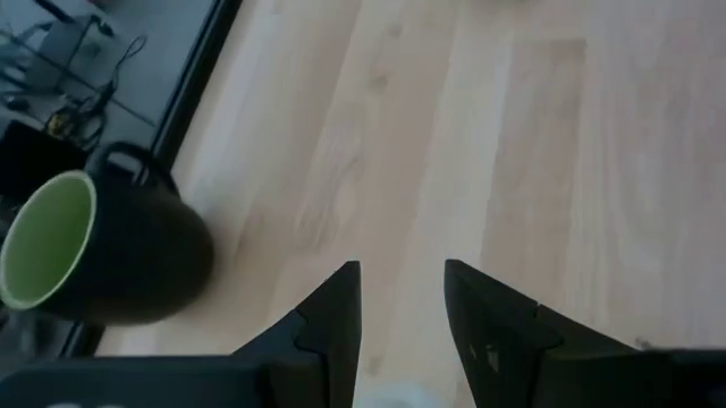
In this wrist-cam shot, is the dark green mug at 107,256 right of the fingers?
nope
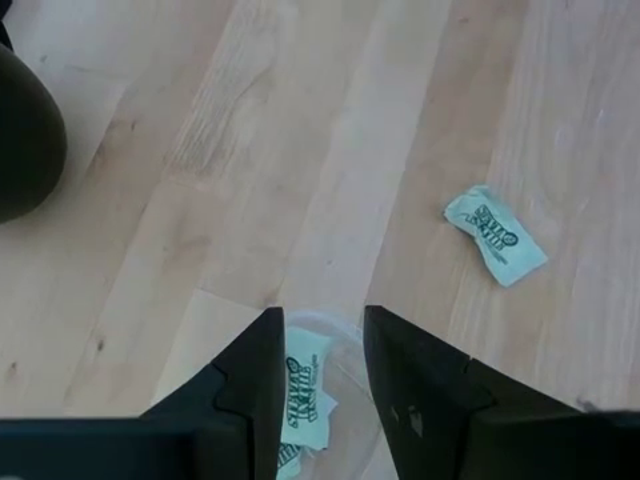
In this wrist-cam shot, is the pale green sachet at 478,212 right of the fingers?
yep
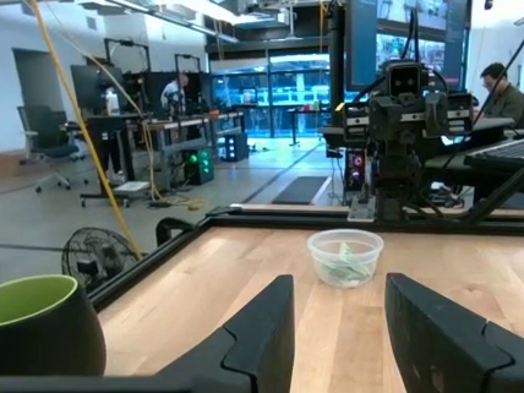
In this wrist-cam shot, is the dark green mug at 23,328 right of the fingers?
nope
